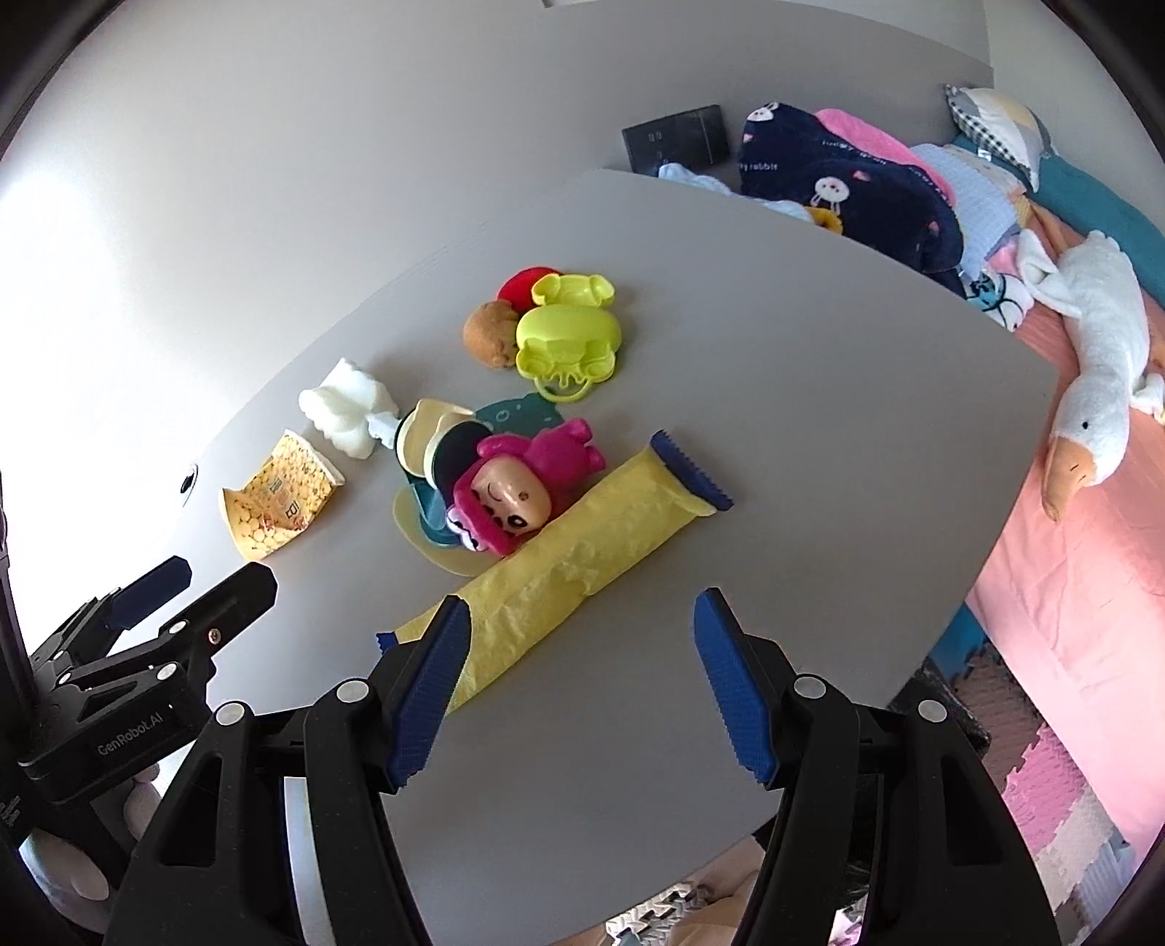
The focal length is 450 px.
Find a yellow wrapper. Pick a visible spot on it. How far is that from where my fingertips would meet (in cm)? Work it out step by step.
Where the fingertips would meet: at (585, 612), depth ≈ 12.9 cm
Yellow wrapper: at (641, 503), depth ≈ 15.8 cm
Ahead = object depth − fingertip depth = 15.8 − 12.9 = 2.9 cm
Right of the fingertips ≈ 2.0 cm
Down from the fingertips ≈ -3.1 cm
Straight-line distance = √(ahead² + right² + down²) = √(2.9² + 2.0² + (-3.1)²) = 4.7 cm
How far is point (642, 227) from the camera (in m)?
0.311
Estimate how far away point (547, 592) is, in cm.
15.5
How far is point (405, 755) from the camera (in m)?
0.066
